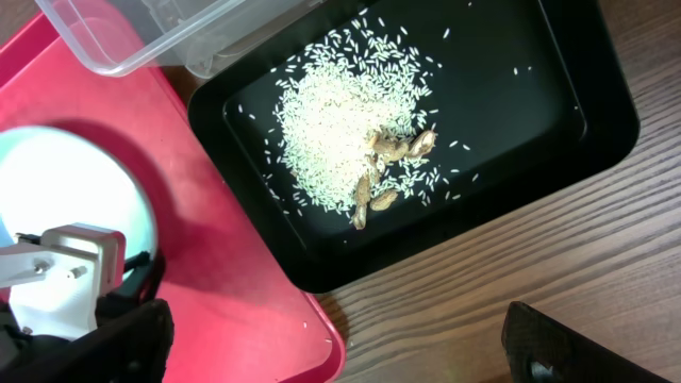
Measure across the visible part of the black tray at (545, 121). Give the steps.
Physical size ≈ 27.3 cm
Edge pixels: (232, 189), (603, 24)
Size in pixels = √((603 − 232)² + (189 − 24)²) = 406 px
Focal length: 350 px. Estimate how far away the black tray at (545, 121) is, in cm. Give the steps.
Depth = focal length × physical size ÷ size in pixels = 350 × 27.3 ÷ 406 = 23.5 cm
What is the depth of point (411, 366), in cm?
34.5
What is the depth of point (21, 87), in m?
0.302
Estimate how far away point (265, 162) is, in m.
0.297
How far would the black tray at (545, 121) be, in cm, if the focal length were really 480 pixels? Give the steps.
Depth = focal length × physical size ÷ size in pixels = 480 × 27.3 ÷ 406 = 32.3 cm
